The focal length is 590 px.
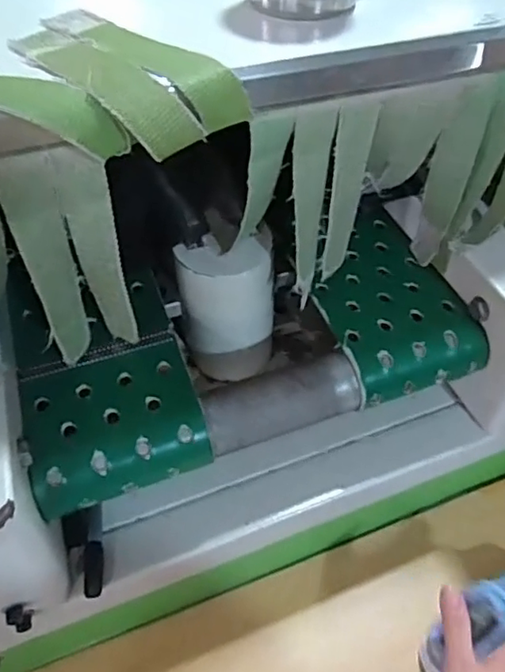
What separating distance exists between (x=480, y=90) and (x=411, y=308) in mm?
210

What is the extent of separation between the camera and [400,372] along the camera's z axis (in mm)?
544

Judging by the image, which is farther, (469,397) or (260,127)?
(469,397)

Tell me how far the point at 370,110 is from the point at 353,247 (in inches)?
8.43

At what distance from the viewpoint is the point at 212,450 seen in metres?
0.512

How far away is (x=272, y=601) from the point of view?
2.114 feet

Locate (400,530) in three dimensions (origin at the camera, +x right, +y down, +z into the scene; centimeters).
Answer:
(16.9, 22.0, 68.2)

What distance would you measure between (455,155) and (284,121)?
0.181 meters

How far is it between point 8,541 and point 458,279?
45.6cm

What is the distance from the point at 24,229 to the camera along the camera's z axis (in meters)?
0.410

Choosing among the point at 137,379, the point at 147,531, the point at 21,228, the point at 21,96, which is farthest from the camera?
the point at 147,531

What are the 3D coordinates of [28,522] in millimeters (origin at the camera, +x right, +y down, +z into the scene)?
(-171, 141, 470)

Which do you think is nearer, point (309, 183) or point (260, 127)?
point (260, 127)

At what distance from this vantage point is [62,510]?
485 millimetres

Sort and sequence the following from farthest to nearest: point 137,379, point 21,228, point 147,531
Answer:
point 147,531
point 137,379
point 21,228

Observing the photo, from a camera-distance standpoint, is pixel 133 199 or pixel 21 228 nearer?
pixel 21 228

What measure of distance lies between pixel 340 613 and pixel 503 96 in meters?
0.530

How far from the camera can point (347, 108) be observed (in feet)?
1.395

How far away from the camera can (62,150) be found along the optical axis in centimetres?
37.6

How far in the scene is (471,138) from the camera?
1.620 feet

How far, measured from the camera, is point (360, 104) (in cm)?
42.6

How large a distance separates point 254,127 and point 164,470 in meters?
0.286

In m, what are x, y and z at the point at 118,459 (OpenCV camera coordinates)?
(-0.109, 0.099, 0.492)
